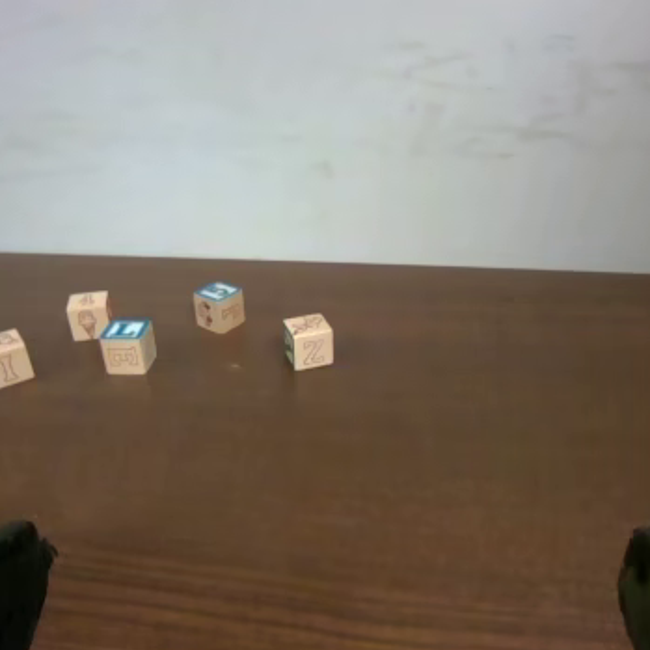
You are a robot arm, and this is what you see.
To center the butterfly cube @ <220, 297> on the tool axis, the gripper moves 0.092 m left and 0.106 m down.
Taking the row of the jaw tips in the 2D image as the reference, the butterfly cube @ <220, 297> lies above it.
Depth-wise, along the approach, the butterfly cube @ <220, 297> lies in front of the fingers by 0.387 m.
